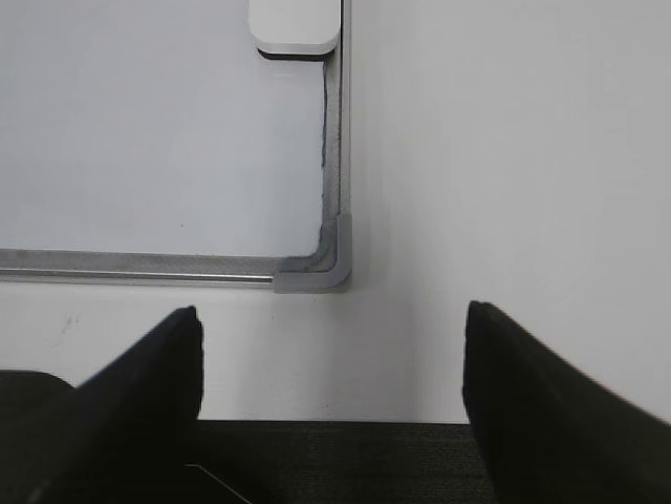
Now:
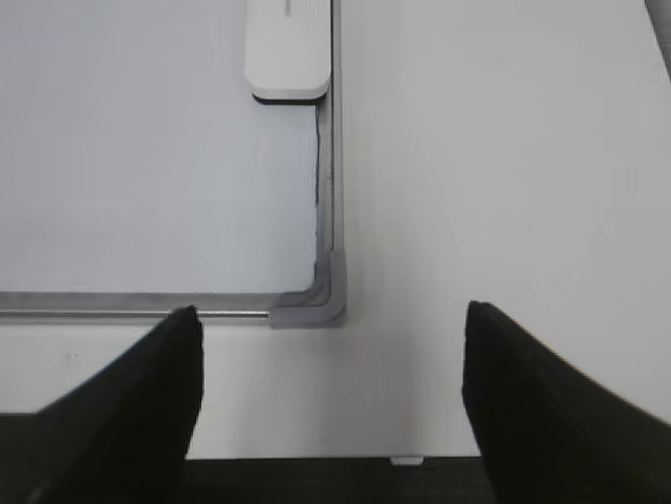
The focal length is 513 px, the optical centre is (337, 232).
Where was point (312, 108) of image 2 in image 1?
[320, 64]
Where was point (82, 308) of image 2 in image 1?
[81, 267]
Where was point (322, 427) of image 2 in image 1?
[324, 392]
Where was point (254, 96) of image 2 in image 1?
[258, 49]
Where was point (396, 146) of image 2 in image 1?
[407, 107]
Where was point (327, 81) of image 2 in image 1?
[336, 36]
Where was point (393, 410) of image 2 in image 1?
[396, 376]
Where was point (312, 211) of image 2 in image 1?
[318, 174]
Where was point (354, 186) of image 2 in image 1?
[362, 148]
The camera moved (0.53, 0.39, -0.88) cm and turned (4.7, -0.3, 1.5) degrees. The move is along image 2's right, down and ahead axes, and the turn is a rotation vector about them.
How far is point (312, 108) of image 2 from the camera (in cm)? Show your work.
Same point in image 1: (320, 64)
Lens distortion: small
Corrected for the turn = (320, 64) rotated by (-4.7, 0.3, -1.5) degrees = (319, 110)
Shift in x = 319 − 312 = 7 px, too small to triangulate
Estimated depth ≈ 37.3 cm
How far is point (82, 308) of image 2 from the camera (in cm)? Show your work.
Same point in image 1: (81, 267)
Lens distortion: small
Corrected for the turn = (81, 267) rotated by (-4.7, 0.3, -1.5) degrees = (83, 316)
Shift in y = 316 − 308 = 8 px, too small to triangulate
Estimated depth ≈ 31.2 cm
